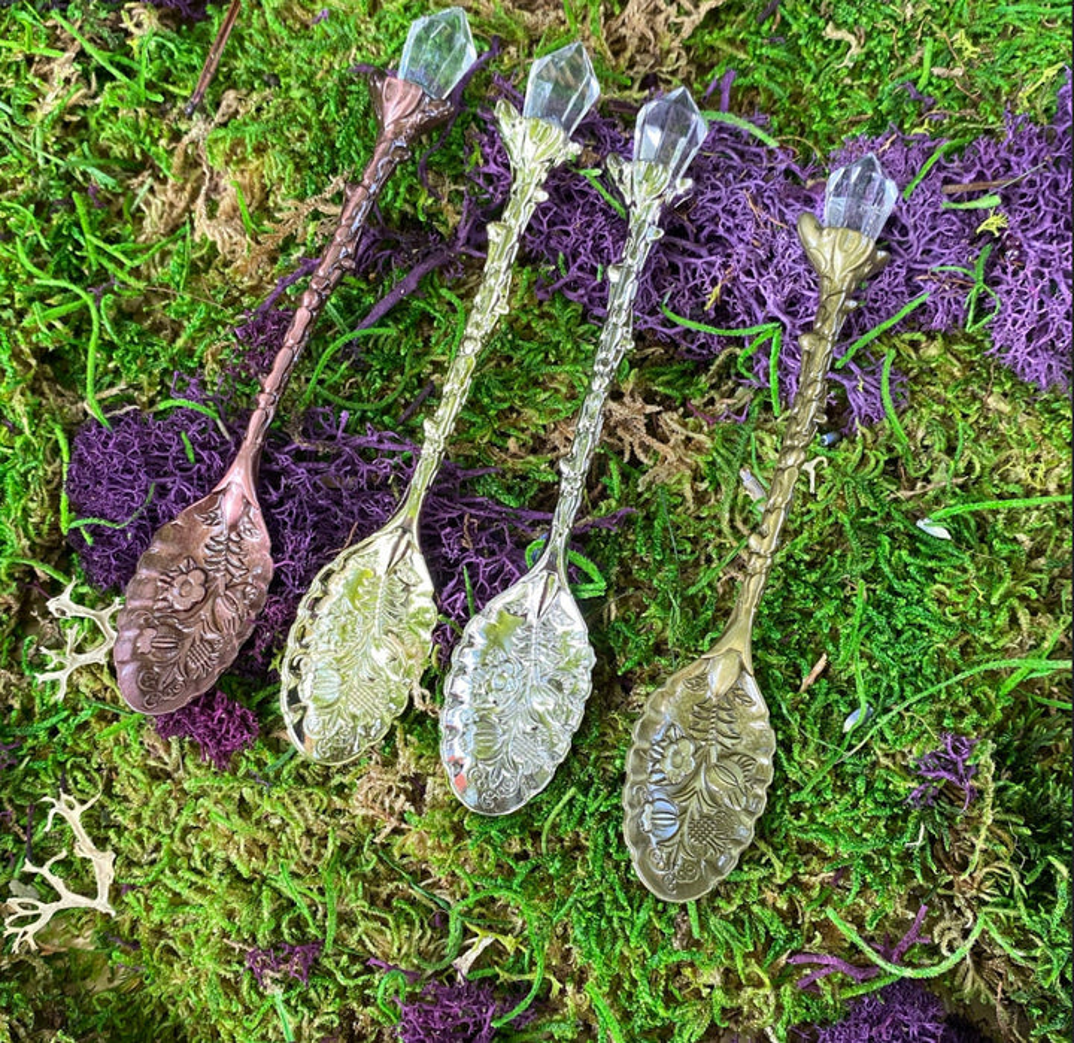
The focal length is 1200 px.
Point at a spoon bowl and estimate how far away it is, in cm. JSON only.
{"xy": [515, 693], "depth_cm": 18.7}
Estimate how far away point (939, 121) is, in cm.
19.0
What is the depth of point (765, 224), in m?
0.19
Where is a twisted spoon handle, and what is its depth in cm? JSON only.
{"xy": [804, 415], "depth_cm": 18.3}
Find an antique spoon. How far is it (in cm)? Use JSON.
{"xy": [719, 687], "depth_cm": 18.5}
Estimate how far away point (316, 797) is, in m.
0.19
